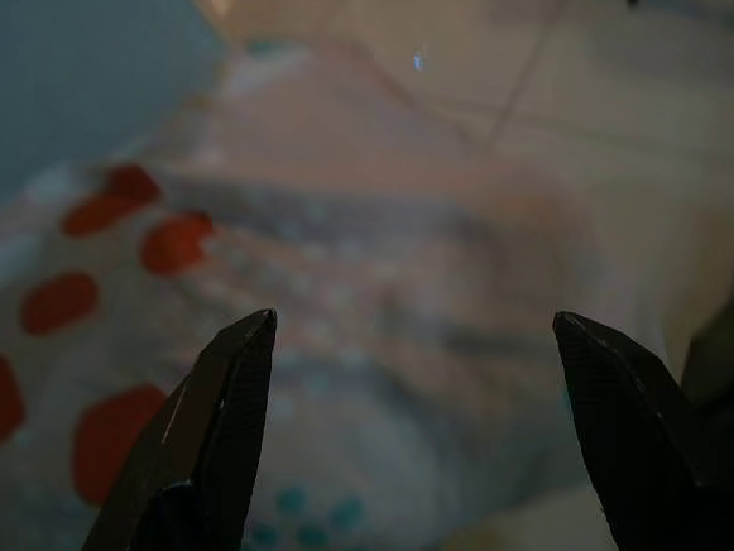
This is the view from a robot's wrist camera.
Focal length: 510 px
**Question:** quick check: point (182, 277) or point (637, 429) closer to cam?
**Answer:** point (637, 429)

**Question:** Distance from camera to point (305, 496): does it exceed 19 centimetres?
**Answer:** yes

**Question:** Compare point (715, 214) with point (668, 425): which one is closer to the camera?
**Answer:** point (668, 425)

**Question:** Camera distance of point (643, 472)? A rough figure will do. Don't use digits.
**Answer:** eight centimetres

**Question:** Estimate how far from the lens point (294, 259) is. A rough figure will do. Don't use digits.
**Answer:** thirty-two centimetres

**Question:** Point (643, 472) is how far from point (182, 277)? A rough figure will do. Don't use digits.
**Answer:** thirty centimetres

